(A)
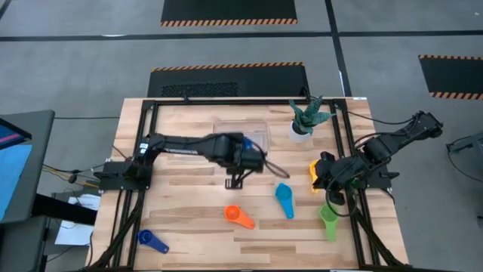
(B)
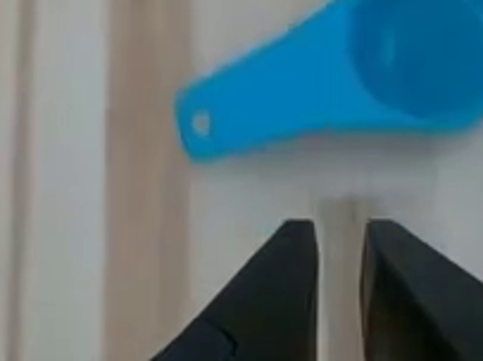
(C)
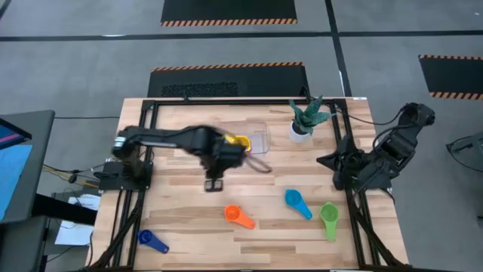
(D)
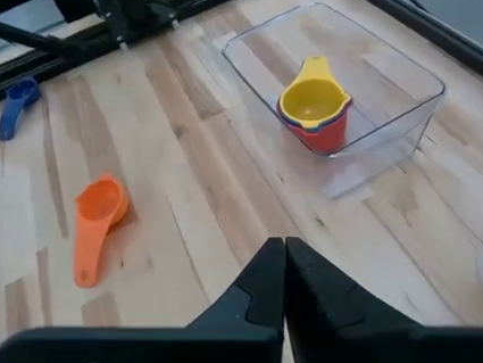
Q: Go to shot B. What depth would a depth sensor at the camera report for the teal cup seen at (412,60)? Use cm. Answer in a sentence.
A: Judging by eye, the teal cup seen at (412,60) is 29.0 cm from the camera.
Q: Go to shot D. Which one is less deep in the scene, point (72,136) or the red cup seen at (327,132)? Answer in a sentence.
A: The nearer to the camera, of point (72,136) and the red cup seen at (327,132), is the red cup seen at (327,132).
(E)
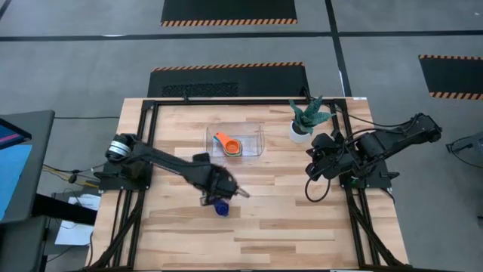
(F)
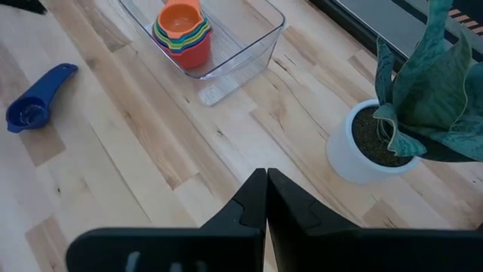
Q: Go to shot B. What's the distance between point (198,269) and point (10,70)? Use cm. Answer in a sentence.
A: Going straight from point (198,269) to point (10,70) covers 12.7 cm.
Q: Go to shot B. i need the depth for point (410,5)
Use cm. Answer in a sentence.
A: The z-distance from the camera to point (410,5) is 28.1 cm.
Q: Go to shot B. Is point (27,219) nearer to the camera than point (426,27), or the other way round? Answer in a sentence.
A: Between point (426,27) and point (27,219), the one more in the foreground is point (426,27).
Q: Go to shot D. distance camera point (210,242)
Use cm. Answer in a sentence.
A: Point (210,242) has a depth from the camera of 42.7 cm.
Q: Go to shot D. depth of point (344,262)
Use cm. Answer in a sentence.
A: Point (344,262) sits 37.9 cm from the camera.
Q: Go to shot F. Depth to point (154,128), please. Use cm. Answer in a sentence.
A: Seen from the camera, point (154,128) lies at a depth of 36.9 cm.
